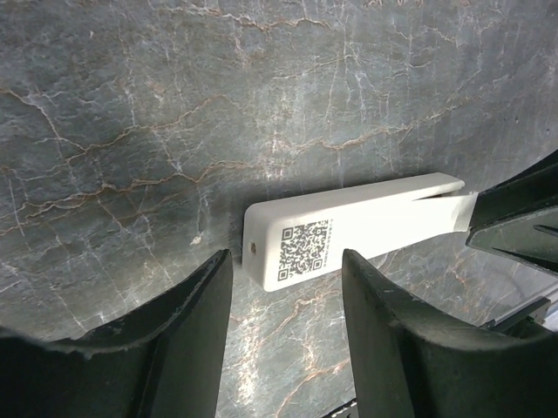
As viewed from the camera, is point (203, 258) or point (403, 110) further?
point (403, 110)

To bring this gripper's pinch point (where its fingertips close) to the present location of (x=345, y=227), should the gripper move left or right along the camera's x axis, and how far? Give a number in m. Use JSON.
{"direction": "right", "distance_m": 0.028}

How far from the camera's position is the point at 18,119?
108mm

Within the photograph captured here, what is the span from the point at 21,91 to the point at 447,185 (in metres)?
0.21

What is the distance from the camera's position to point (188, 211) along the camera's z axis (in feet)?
0.49

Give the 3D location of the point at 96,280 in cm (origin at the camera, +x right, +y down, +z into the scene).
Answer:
(-6.6, 2.6, 13.8)

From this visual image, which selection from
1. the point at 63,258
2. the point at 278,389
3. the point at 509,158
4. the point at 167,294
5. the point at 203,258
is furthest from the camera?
the point at 509,158

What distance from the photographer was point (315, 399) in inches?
10.14

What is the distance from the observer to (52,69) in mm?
109

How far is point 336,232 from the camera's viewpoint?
6.81 inches

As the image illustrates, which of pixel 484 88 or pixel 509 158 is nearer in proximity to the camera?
pixel 484 88

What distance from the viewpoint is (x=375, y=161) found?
8.08 inches

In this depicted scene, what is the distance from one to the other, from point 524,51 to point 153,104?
0.26 meters

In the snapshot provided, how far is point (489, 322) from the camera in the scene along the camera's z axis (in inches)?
16.75

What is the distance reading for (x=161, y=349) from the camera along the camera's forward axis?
6.8 centimetres

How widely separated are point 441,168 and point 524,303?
14.22 inches

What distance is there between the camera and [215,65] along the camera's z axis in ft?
0.44

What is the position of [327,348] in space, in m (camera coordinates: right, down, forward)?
(0.032, 0.091, 0.244)

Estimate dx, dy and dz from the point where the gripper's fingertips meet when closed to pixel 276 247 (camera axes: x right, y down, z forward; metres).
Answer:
(-0.004, -0.003, 0.006)

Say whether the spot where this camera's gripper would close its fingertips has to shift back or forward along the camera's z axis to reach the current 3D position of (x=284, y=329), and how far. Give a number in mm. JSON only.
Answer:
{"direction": "forward", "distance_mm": 62}

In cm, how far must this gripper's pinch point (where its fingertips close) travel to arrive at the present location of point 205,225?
3.6

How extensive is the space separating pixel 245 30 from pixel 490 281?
0.36 metres

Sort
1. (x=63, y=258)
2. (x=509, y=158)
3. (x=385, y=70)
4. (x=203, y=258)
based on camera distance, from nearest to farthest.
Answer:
1. (x=63, y=258)
2. (x=203, y=258)
3. (x=385, y=70)
4. (x=509, y=158)

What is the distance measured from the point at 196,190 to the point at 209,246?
0.03 m

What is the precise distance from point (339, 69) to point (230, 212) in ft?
0.26

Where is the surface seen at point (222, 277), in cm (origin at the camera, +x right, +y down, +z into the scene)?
(-1.9, 2.3, 12.6)

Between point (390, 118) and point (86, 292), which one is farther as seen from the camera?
point (390, 118)
